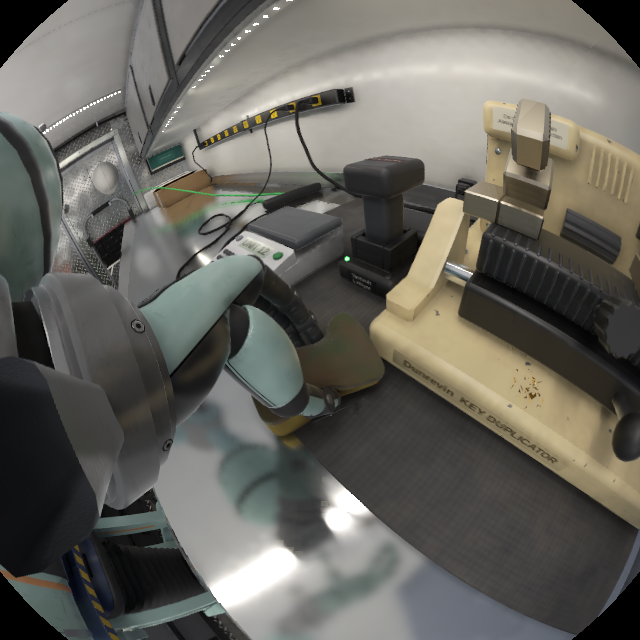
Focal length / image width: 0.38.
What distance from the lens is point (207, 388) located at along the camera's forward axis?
6.8 cm

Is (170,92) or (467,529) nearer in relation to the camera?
(467,529)

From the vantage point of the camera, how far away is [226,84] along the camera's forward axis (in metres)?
0.388

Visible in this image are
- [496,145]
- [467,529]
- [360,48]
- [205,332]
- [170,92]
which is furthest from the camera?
[170,92]

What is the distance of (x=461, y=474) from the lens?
0.122m

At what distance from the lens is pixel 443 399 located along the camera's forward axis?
6.48 inches

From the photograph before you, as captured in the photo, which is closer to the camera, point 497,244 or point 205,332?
point 205,332

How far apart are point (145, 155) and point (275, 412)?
1.760 m

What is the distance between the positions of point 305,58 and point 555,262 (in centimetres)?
62.7

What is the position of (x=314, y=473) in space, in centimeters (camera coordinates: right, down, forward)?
(-0.4, 10.6, 14.7)

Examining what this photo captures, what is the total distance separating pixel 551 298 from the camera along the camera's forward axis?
0.343ft

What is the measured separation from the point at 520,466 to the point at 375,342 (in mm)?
152

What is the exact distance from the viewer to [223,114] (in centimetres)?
71.0

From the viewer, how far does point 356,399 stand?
0.591 ft

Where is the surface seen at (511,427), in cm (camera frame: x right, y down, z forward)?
(12.1, 6.8, 11.2)

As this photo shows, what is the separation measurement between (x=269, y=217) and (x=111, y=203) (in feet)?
6.001

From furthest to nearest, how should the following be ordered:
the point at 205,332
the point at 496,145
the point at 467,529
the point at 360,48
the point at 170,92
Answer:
the point at 170,92, the point at 360,48, the point at 496,145, the point at 467,529, the point at 205,332

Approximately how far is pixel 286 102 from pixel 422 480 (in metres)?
0.816

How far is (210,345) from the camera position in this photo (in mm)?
69

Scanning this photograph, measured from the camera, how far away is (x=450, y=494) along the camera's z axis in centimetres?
11.5

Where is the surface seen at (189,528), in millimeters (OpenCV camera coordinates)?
(-98, 157, 118)

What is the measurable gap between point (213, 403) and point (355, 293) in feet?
0.604
